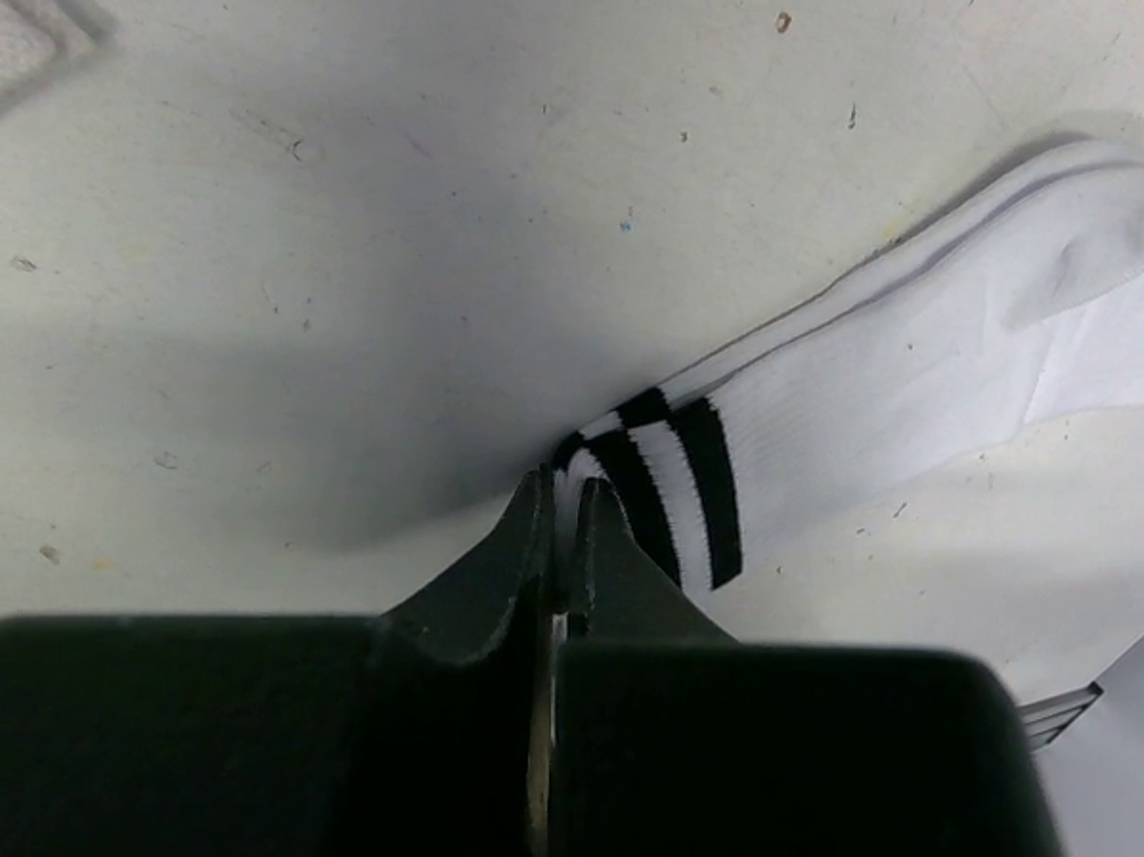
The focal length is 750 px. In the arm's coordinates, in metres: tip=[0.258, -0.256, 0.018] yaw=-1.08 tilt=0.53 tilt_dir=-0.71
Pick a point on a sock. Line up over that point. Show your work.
Sock: pixel (1053, 297)
Spot straight below the gripper: (557, 464)
Error right in the picture: about 0.124 m
Error up in the picture: about 0.014 m
Picture right, in the arm's axes = (cos(yaw), sin(yaw)) = (cos(-1.08), sin(-1.08)) = (0.471, -0.882)
Picture up, in the arm's axes = (-sin(yaw), cos(yaw)) = (0.882, 0.471)
Move = error right * picture right + error up * picture up = 0.124 * (0.471, -0.882) + 0.014 * (0.882, 0.471) = (0.071, -0.103) m
Target = tip + move = (0.258, -0.256) + (0.071, -0.103) = (0.329, -0.359) m
Length of the move = sqrt(0.071^2 + (-0.103)^2) = 0.125 m
Lined up already (within 0.02 m)? 0.125 >= 0.02, so no
